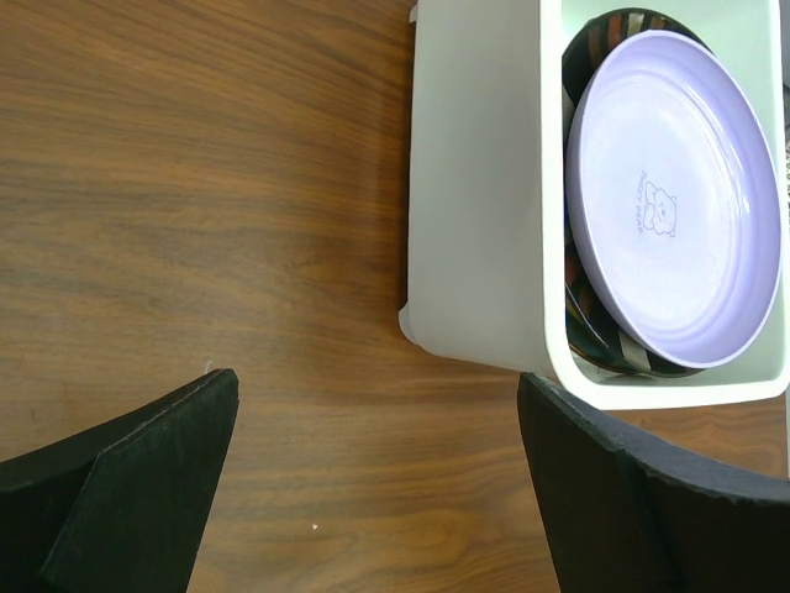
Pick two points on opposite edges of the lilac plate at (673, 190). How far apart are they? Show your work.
True span: about 19.4 cm
Edges: (632, 37), (714, 365)
Span in pixels = sqrt((714 - 632)^2 + (365 - 37)^2) = 338 px
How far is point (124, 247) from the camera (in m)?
0.269
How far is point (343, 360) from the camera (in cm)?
34.0
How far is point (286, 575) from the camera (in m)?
0.308
